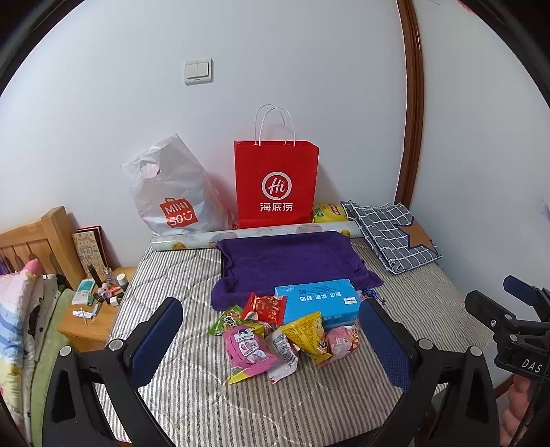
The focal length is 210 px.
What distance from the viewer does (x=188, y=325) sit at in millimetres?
366

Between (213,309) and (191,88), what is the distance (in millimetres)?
627

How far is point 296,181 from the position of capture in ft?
1.901

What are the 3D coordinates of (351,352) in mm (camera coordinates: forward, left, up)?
(291, -131, -186)

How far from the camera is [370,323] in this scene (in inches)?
3.70

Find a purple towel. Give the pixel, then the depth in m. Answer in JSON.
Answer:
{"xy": [292, 261], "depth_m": 0.540}

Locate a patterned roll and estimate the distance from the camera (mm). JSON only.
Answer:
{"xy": [254, 236], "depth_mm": 578}

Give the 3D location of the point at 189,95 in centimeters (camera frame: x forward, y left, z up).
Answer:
(50.3, 25.0, 44.2)

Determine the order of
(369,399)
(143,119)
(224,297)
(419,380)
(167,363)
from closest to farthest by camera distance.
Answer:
(419,380)
(369,399)
(167,363)
(224,297)
(143,119)

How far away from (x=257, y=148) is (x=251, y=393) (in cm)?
54.0

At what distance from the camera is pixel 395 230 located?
630mm

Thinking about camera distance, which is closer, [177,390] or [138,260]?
[177,390]

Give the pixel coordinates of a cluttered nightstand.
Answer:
(92, 309)

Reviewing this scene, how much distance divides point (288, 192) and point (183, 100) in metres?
0.443

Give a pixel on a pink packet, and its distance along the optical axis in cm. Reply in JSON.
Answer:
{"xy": [247, 351], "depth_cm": 25.7}

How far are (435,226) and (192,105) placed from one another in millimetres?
954

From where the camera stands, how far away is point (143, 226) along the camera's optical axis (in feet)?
2.279

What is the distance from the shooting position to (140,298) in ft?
1.338

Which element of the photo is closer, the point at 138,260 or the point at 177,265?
the point at 177,265

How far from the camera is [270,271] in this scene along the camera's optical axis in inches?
19.90

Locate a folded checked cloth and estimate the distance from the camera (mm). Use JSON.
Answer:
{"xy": [392, 234], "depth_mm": 612}

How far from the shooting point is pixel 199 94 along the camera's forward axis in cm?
50.8

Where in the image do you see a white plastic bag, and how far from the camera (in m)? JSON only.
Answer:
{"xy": [172, 193], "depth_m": 0.490}
